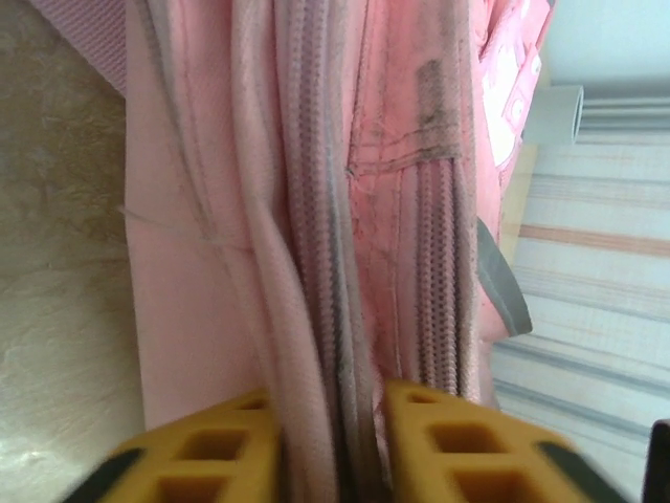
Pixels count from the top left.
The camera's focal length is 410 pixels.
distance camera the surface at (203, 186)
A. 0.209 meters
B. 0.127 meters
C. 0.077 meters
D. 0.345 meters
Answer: C
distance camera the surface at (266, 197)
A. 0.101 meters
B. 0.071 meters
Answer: B
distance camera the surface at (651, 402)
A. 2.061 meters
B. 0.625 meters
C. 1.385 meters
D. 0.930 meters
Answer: B
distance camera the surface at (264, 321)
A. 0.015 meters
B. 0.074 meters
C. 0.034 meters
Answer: B
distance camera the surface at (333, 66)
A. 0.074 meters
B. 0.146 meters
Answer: A
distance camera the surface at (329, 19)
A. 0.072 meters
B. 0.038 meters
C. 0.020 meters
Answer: A
